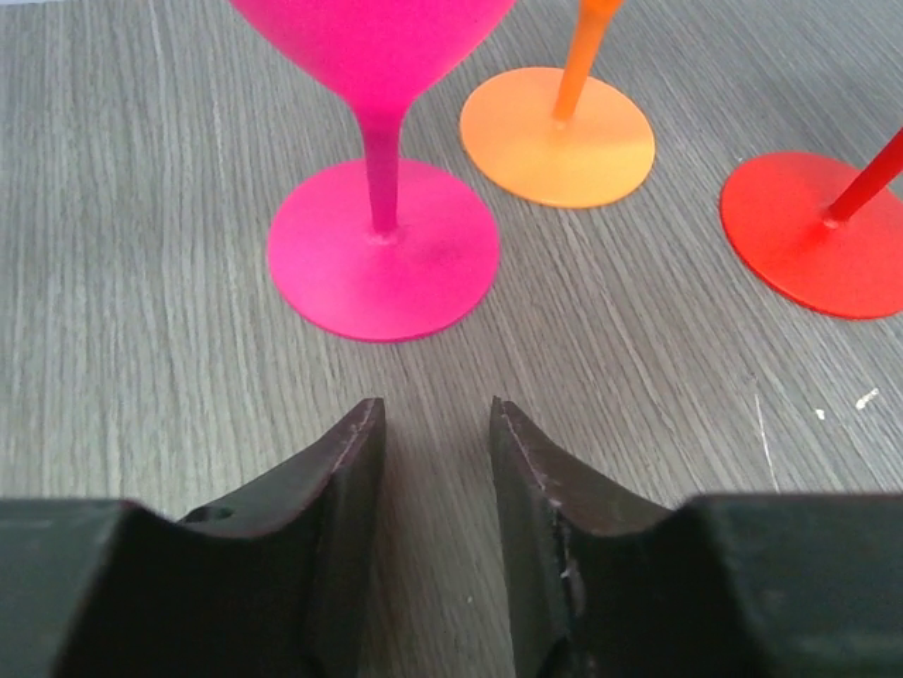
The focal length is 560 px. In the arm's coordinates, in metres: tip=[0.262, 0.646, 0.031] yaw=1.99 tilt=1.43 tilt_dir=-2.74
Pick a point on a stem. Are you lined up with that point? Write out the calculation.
Stem: pixel (861, 187)
Spot straight below the gripper: (433, 421)
Gap right in the picture ~ 0.136 m
Gap up in the picture ~ 0.073 m
Picture right, in the arm's axes = (cos(yaw), sin(yaw)) = (cos(1.99), sin(1.99)) = (-0.407, 0.913)
Picture up, in the arm's axes = (-sin(yaw), cos(yaw)) = (-0.913, -0.407)
Move = gap right * picture right + gap up * picture up = 0.136 * (-0.407, 0.913) + 0.073 * (-0.913, -0.407) = (-0.122, 0.094) m
Target = tip + move = (0.262, 0.646) + (-0.122, 0.094) = (0.140, 0.740) m
Distance to move = sqrt((-0.122)**2 + 0.094**2) = 0.154 m
Lined up (within 0.02 m)? 0.154 >= 0.02, so no
